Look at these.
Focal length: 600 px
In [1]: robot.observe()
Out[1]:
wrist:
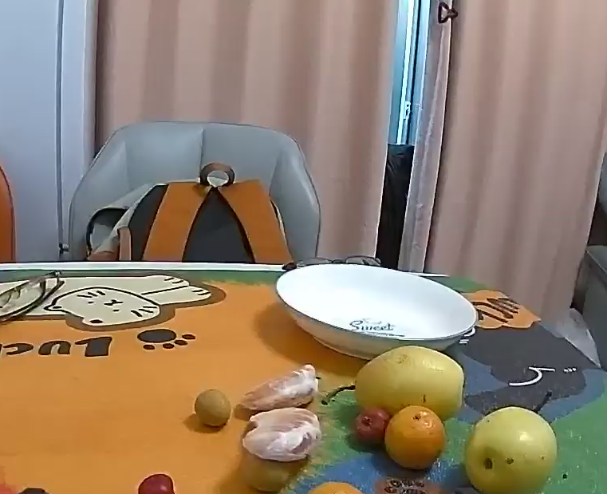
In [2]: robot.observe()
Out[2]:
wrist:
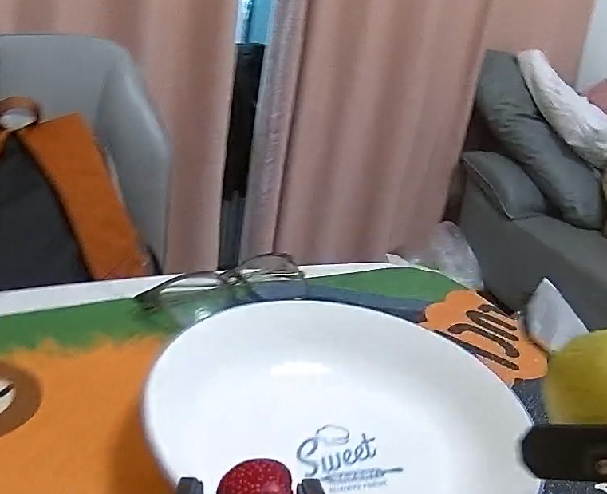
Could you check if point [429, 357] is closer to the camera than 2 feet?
yes
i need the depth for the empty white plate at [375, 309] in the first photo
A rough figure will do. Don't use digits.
two feet
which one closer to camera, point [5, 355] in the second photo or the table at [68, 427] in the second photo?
the table at [68, 427] in the second photo
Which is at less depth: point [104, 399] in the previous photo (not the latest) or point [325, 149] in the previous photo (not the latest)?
point [104, 399] in the previous photo (not the latest)
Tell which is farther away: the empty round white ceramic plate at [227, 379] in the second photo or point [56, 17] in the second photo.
point [56, 17] in the second photo
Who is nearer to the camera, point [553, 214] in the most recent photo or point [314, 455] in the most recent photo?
point [314, 455] in the most recent photo
